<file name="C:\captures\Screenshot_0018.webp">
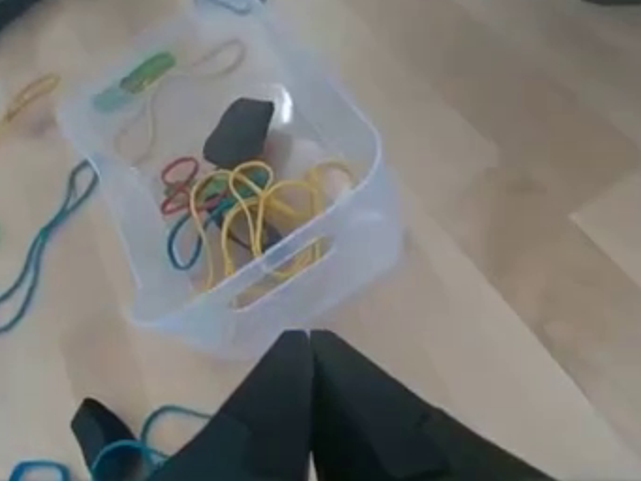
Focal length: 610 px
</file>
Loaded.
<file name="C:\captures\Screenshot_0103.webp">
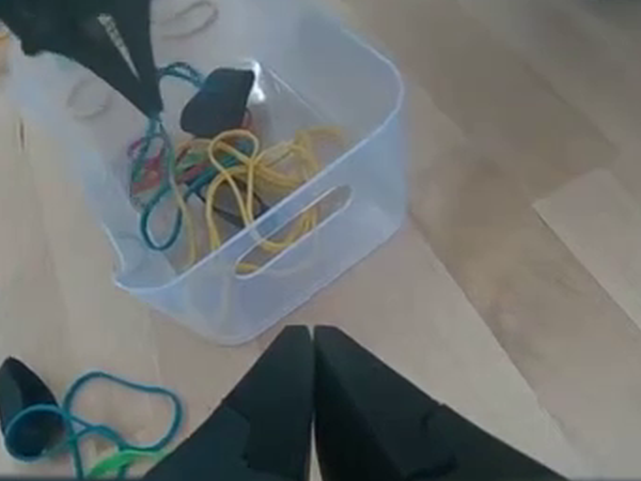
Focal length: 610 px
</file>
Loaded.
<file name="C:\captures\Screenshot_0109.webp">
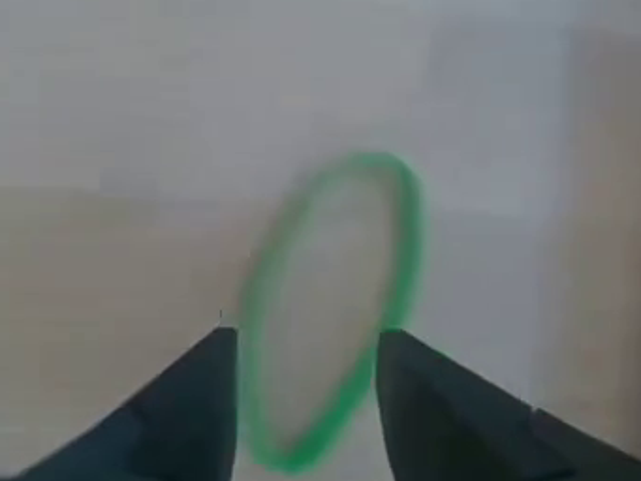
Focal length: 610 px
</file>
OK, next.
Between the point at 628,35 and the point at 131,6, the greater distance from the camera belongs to the point at 628,35.
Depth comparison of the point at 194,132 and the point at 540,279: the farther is the point at 540,279.
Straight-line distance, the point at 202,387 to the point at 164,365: 54 mm.
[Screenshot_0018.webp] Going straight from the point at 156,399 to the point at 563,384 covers 205 mm.
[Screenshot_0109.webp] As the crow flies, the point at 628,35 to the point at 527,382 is 91 mm.
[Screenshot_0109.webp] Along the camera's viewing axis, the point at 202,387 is 76 mm out.
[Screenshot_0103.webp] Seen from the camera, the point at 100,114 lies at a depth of 408 mm.
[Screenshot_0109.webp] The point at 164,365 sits 126 mm from the camera.
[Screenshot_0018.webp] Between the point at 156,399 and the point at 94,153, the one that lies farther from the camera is the point at 94,153.
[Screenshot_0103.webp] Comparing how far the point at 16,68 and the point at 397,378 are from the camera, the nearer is the point at 397,378.
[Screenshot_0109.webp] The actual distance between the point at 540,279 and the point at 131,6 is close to 115 mm.
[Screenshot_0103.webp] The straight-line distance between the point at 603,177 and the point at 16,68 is 425 mm.
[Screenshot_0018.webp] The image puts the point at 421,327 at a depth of 301 mm.
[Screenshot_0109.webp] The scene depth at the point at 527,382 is 160 mm.
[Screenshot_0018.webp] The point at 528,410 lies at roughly 268 mm from the camera.
